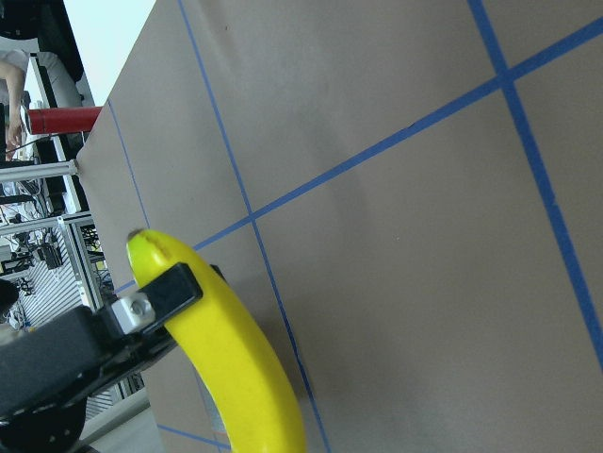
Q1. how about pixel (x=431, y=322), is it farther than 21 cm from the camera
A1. yes

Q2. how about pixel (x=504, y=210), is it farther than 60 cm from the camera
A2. no

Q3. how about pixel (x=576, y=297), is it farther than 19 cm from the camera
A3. yes

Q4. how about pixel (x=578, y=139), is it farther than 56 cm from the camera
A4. no

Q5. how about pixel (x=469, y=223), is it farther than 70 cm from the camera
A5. no

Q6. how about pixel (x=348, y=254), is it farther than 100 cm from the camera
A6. no

